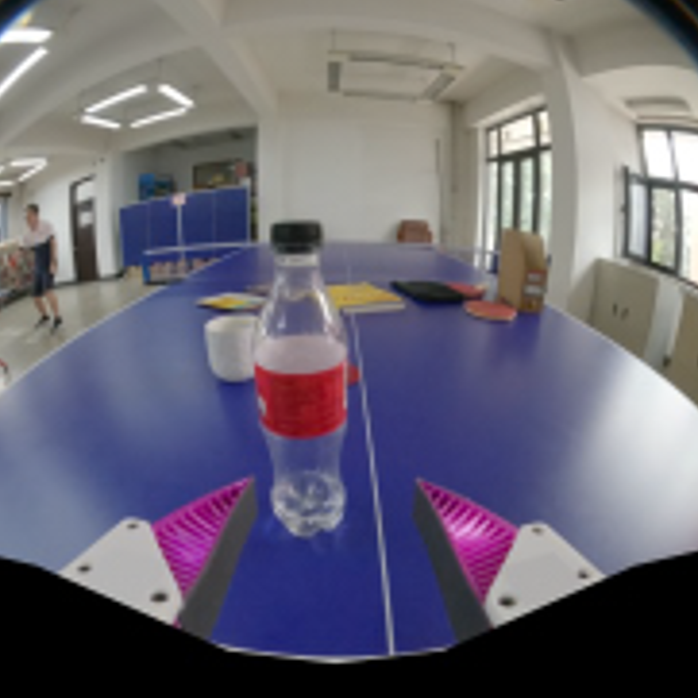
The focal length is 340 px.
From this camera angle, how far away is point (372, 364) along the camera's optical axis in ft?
1.933

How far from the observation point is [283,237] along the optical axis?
0.177 m

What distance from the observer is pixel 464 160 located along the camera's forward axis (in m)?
5.771

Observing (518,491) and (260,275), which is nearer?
(518,491)

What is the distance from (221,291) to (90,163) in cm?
861.6

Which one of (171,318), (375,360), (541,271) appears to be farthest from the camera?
(541,271)

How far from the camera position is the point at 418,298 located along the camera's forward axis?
1031mm

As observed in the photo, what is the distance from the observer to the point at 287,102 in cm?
520.7

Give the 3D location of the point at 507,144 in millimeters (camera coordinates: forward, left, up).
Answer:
(4517, -2752, 3524)

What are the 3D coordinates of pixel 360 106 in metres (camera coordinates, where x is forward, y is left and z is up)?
(5.327, -0.278, 4.762)

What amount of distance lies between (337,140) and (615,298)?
5485 mm

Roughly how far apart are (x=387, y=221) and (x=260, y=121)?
320.4cm

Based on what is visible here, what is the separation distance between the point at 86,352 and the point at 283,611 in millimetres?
733

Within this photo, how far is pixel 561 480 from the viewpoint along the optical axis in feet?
0.999

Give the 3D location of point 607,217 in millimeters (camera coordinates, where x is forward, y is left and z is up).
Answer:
(2488, -2705, 1379)

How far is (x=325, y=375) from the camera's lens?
0.196m

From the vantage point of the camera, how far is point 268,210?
576.8 centimetres

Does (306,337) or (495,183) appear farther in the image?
(495,183)

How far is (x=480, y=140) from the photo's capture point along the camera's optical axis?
506.4cm

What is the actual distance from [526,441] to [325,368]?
31.9 centimetres

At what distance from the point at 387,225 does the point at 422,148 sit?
5.928ft

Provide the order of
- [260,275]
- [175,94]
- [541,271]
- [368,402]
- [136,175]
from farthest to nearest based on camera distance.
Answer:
[136,175] > [175,94] > [260,275] > [541,271] > [368,402]

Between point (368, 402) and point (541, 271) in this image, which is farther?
point (541, 271)
